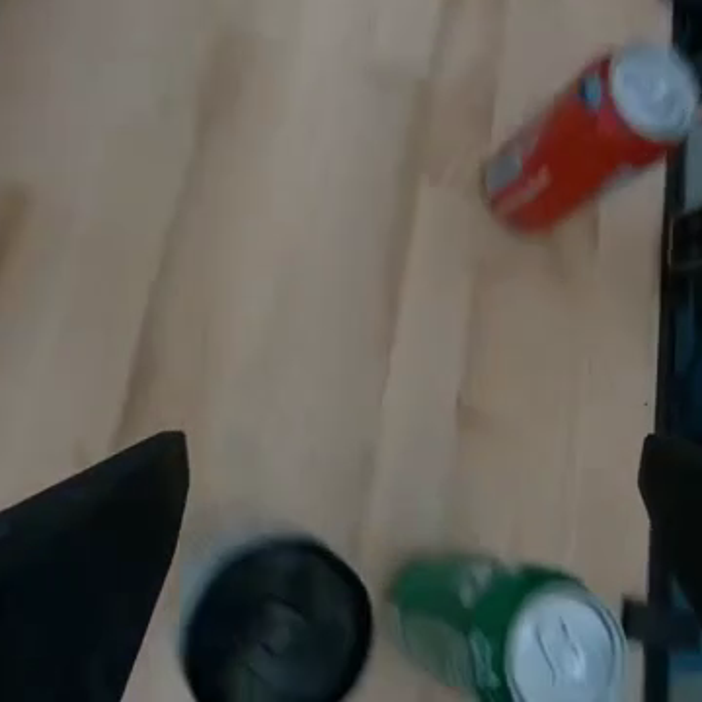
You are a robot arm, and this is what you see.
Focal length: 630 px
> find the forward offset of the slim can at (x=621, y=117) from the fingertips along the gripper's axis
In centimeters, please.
23.9 centimeters
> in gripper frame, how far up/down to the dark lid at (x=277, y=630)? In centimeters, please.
down: 7.9 centimeters
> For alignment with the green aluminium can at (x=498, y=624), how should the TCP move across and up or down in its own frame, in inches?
right: 1.5 inches, then down: 4.9 inches
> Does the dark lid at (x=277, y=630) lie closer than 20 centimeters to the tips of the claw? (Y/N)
Y
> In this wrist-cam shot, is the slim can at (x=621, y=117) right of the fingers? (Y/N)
Y
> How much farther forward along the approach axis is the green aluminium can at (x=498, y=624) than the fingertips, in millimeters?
97 millimeters
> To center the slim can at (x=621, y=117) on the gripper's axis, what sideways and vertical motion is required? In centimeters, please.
right: 11.4 centimeters, then up: 6.1 centimeters
